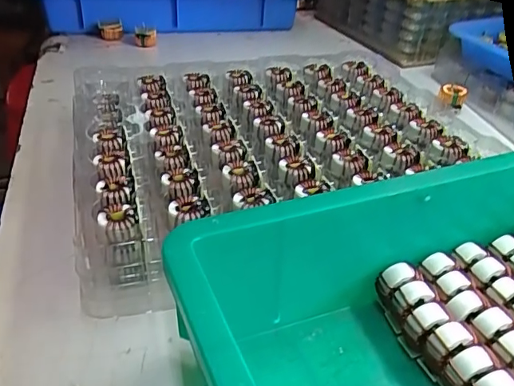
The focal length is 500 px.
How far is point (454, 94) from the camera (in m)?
0.509
